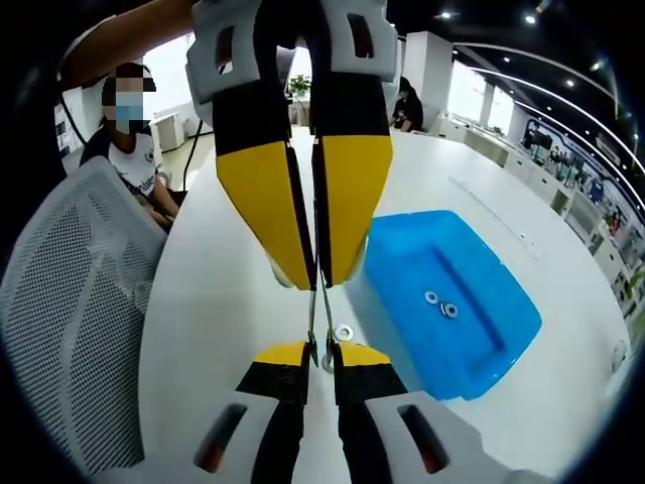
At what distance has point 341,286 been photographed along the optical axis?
7.70 inches

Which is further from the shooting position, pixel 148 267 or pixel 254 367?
pixel 148 267

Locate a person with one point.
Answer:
(126,132)

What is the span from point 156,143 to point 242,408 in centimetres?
379.7

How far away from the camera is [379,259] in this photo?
0.17 metres

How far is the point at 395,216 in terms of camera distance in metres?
0.19

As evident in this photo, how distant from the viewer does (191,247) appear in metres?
0.22

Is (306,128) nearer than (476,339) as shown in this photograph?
No

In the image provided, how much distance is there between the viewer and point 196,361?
0.423 feet

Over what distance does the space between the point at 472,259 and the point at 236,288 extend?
24.1cm

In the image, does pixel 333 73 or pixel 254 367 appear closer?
pixel 333 73

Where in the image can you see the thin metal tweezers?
(312, 314)

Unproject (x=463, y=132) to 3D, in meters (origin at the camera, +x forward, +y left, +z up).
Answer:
(2.173, -1.906, 1.568)

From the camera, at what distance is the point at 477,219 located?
12.17 inches

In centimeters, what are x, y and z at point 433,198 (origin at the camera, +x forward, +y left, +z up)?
(34.5, -19.8, 8.8)

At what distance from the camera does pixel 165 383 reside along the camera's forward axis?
0.352 feet

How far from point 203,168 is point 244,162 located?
0.45 meters

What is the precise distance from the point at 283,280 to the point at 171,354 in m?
0.15

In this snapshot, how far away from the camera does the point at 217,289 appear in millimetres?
182
